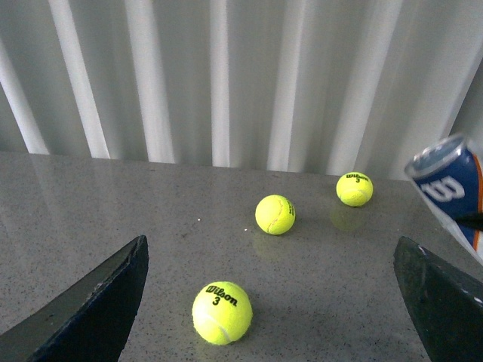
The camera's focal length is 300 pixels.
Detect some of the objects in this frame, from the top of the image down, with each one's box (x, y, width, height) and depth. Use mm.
- yellow tennis ball: [336, 172, 38, 35]; 570 mm
- yellow tennis ball: [255, 195, 41, 40]; 486 mm
- yellow tennis ball: [192, 281, 61, 64]; 320 mm

